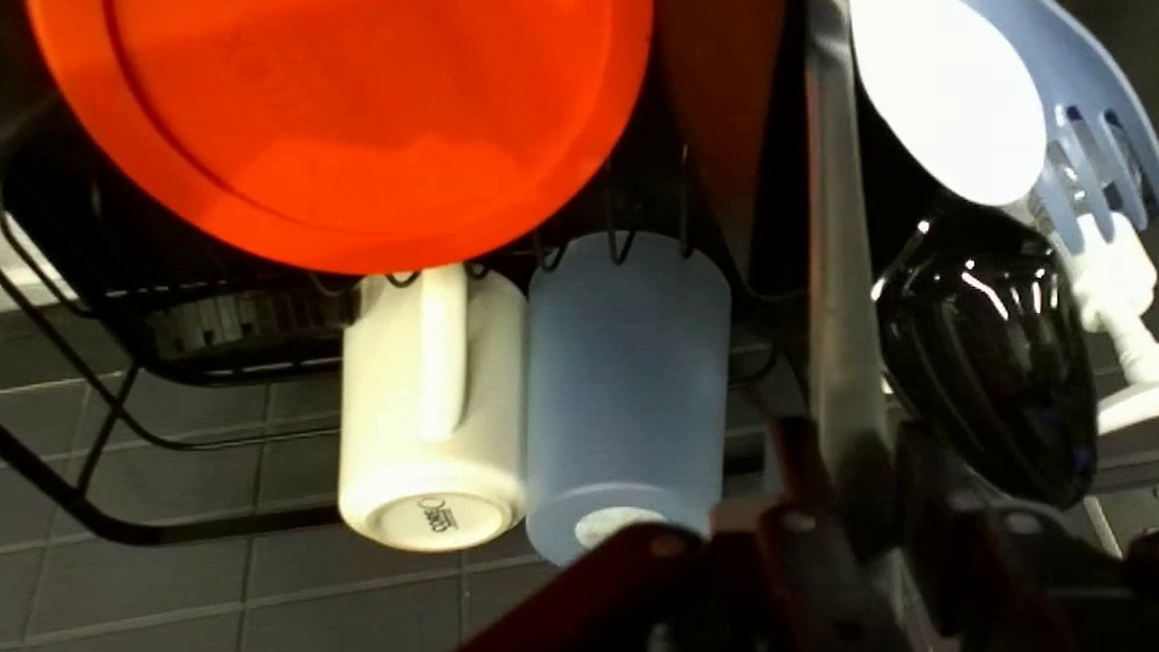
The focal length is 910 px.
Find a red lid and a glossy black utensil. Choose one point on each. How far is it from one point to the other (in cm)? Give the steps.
Red lid: pixel (361, 101), depth ≈ 26.2 cm
Glossy black utensil: pixel (994, 348), depth ≈ 21.0 cm
Difference across the image ≈ 18.1 cm
Depth difference = 26.2 − 21.0 = 5.2 cm
Distance = √(difference across the image² + depth difference²) = √(18.1² + 5.2²) = 18.8 cm
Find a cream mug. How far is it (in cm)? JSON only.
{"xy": [380, 374], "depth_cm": 33.8}
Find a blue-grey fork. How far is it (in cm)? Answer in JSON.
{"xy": [1081, 76], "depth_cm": 18.8}
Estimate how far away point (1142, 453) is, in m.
0.420
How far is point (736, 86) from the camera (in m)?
0.211
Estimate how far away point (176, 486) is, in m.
0.430
